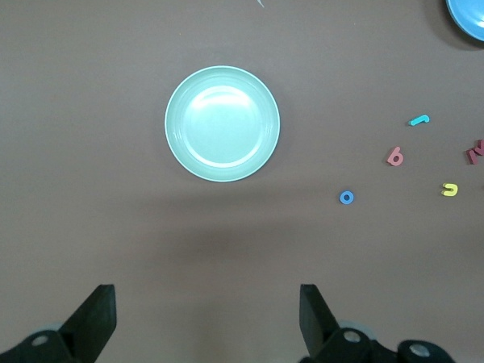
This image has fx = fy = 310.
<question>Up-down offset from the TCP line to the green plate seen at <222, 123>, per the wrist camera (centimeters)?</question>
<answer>up 11.4</answer>
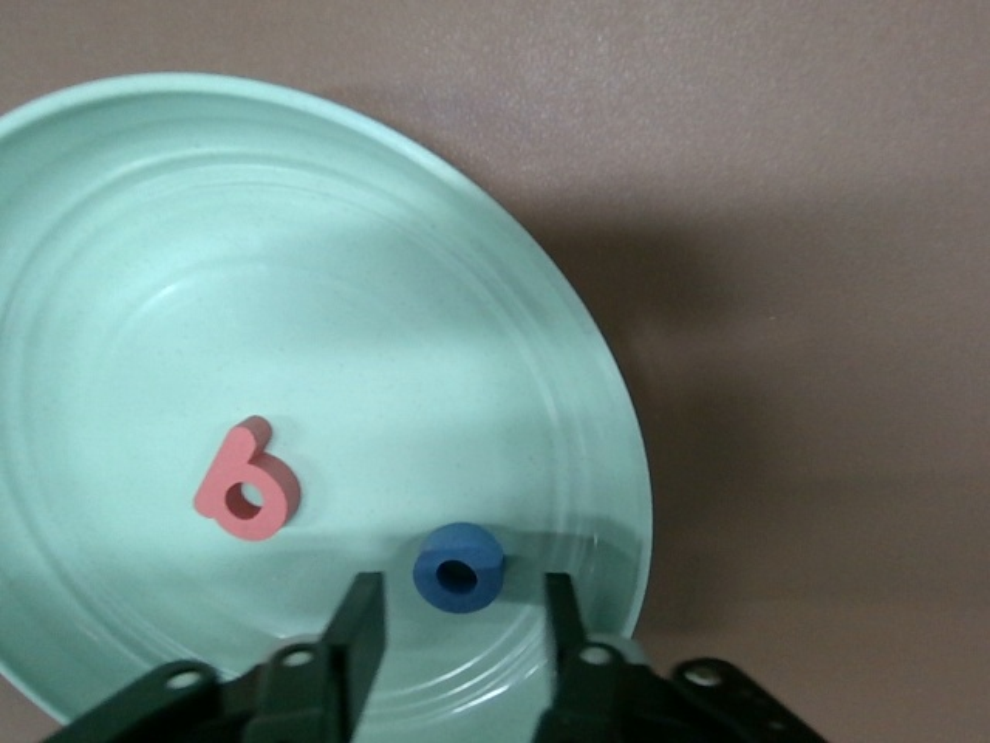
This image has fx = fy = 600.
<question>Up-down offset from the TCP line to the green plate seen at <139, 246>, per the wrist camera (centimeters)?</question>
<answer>up 9.5</answer>
